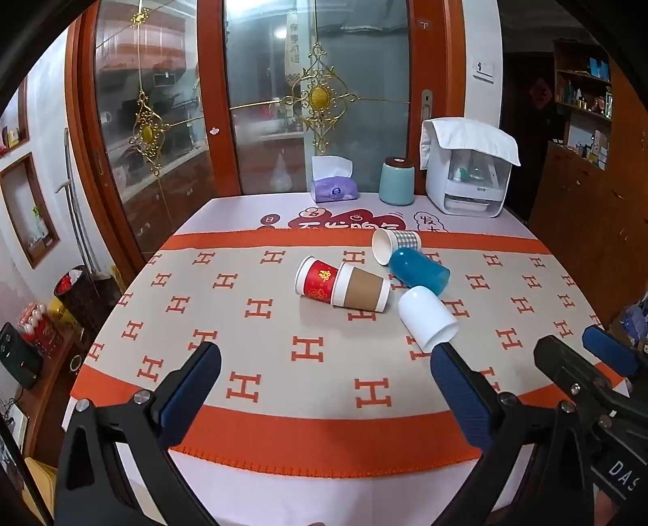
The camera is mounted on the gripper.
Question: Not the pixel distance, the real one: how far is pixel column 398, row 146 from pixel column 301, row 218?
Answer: 0.430 m.

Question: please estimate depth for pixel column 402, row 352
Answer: 0.341 m.

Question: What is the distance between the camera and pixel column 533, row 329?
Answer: 0.338 m.

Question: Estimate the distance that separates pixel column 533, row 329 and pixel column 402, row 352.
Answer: 0.280 m.

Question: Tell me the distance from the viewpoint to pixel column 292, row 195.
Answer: 0.807 m.

